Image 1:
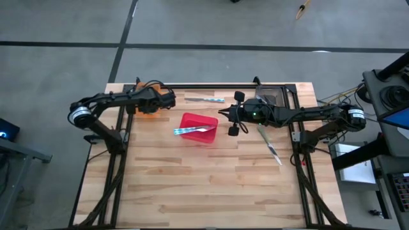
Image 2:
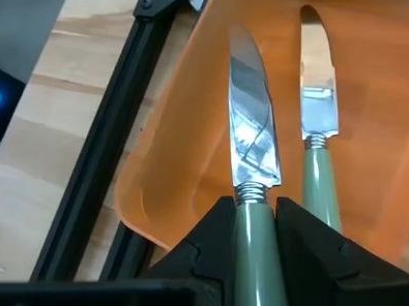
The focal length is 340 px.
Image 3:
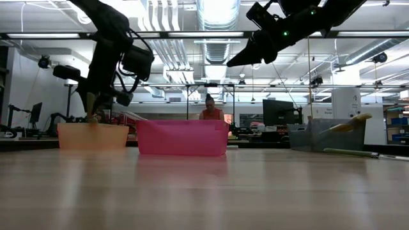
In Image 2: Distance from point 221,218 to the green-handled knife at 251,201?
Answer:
0.012 meters
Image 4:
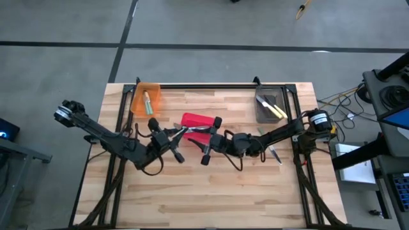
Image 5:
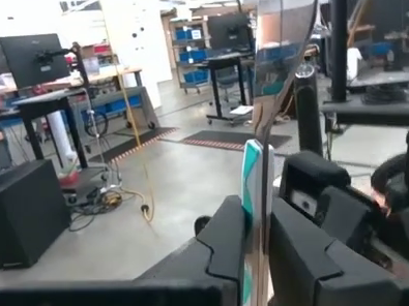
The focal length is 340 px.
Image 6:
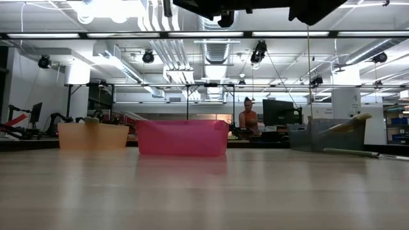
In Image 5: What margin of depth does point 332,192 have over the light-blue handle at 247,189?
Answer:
0.092 meters
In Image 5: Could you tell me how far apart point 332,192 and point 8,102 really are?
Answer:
3.758 meters
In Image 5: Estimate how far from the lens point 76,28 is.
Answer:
5.527 meters
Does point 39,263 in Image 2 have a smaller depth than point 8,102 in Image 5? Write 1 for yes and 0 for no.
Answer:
1
